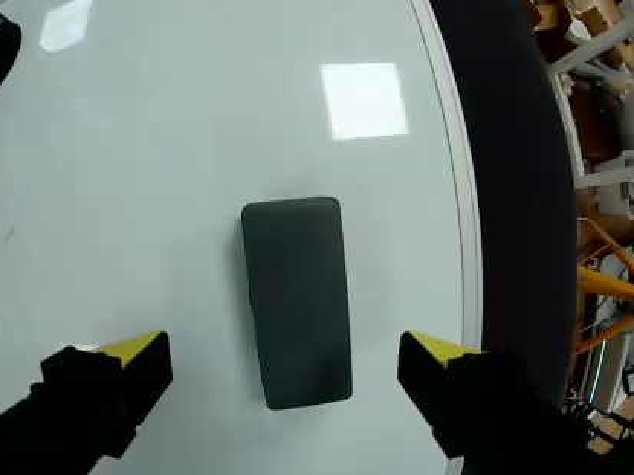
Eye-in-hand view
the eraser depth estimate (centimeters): 14.8
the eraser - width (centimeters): 4.6
